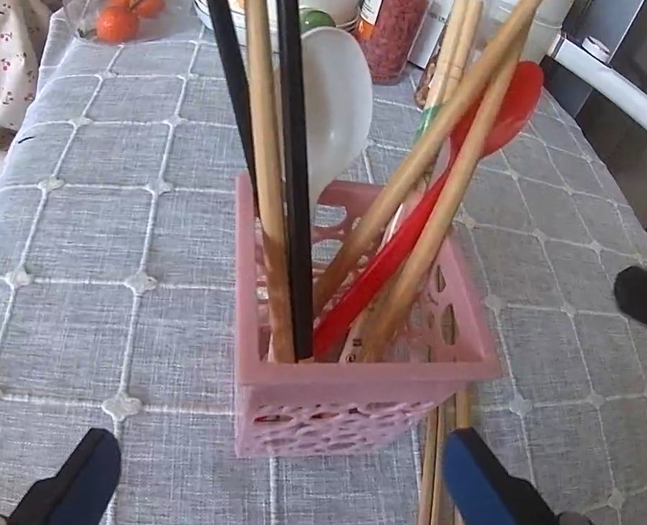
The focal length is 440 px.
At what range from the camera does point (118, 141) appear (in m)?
0.275

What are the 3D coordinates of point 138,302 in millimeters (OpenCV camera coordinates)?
(-95, 19, 211)

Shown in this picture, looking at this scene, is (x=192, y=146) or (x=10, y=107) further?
(x=10, y=107)

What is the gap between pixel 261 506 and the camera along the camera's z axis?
0.167 m

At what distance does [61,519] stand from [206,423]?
4.78 inches

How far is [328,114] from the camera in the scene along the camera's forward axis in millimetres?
133

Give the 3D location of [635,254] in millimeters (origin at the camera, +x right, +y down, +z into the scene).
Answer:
(312, -18, 358)

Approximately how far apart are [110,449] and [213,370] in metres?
0.109

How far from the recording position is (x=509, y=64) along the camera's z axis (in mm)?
123

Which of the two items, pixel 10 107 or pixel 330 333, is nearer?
pixel 330 333

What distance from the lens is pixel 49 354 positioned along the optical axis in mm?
181

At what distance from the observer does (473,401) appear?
0.224 meters

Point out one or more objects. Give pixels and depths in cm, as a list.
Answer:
- pink holder [356,368]: 11.0 cm

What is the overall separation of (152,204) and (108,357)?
0.100 m

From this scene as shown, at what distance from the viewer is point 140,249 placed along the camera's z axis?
230 mm

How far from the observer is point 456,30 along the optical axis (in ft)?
0.437

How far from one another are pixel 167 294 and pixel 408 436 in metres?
0.143

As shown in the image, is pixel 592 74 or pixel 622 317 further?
pixel 592 74
